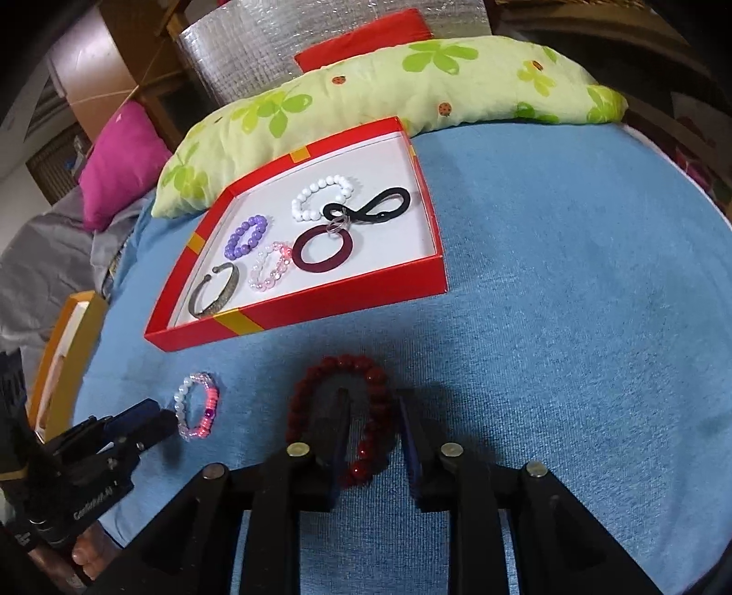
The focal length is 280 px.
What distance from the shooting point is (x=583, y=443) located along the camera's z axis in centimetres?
9.0

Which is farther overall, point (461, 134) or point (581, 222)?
point (461, 134)

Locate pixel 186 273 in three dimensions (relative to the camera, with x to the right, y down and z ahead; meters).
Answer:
(-0.210, -0.057, 0.267)

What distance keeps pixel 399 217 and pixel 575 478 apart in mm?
201

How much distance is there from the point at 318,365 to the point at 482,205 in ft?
0.543

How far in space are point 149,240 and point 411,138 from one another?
1.909 feet

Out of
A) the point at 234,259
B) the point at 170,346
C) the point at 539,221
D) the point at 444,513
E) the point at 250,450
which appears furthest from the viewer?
the point at 234,259

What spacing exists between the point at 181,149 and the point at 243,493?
58.6cm

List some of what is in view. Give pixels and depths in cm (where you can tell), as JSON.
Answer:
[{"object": "yellow box", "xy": [68, 361]}, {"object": "dark red bead bracelet", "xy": [343, 412]}, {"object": "white-and-pink bead bracelet", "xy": [197, 404]}, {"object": "red tray", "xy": [320, 311], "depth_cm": 16.9}]

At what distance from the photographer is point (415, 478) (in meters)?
0.072

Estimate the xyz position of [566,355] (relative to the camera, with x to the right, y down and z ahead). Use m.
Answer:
(0.096, 0.016, 0.114)

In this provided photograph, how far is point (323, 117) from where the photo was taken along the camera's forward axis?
0.291 meters

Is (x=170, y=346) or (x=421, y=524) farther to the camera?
(x=170, y=346)

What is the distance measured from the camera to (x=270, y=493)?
0.195ft

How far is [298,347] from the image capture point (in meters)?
0.170

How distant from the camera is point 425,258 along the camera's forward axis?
136 mm

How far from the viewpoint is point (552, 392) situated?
0.108m

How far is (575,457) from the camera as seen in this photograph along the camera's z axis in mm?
88
